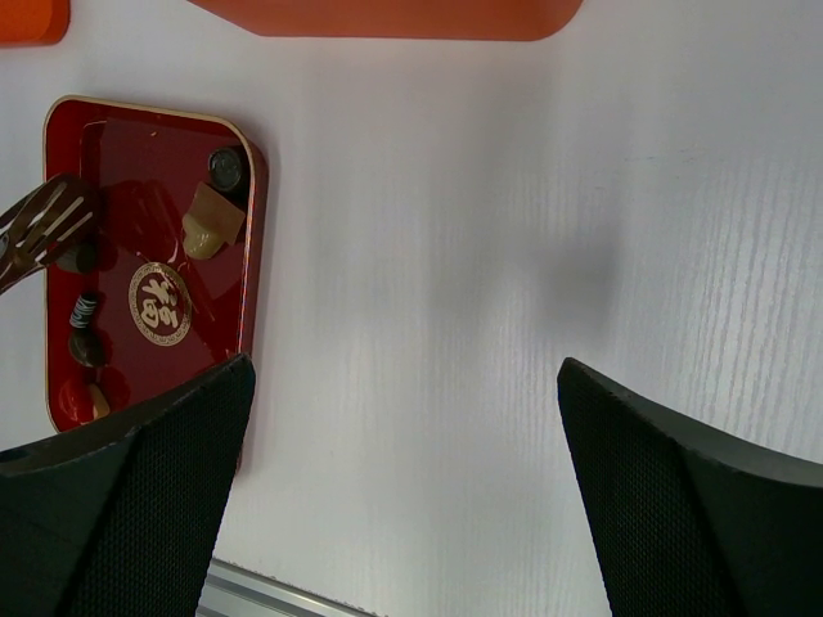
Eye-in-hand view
Pushing the tray at pixel (144, 154) from its left side in the image, would it travel toward the edge or the middle of the photo?
the middle
If you swept your gaze across the photo from one side edge to the other, which edge, left or right, should you start from to reach the orange lid at pixel (32, 22) as early as possible?
left
